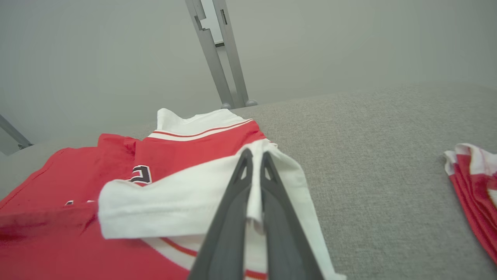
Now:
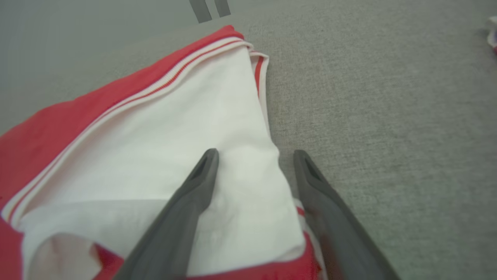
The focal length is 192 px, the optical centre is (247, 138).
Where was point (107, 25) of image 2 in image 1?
[142, 93]
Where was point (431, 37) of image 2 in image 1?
[403, 161]
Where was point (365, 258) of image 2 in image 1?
on the gripper
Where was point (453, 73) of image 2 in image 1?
[417, 197]
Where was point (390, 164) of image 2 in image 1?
[370, 271]
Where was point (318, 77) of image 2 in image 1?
[320, 188]
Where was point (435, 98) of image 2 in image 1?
[404, 218]
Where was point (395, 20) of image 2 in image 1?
[377, 142]
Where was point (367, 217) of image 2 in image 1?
out of view
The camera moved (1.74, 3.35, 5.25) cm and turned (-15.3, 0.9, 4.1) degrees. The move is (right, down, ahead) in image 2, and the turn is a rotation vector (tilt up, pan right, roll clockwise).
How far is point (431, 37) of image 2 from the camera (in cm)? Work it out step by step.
Match in image 1: (403, 161)
Lens distortion: too large to triangulate
Estimated depth ≈ 12.5 cm
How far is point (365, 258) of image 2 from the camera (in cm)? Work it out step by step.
Match in image 1: it moves with the camera, so can't triangulate
Estimated depth ≈ 5.6 cm
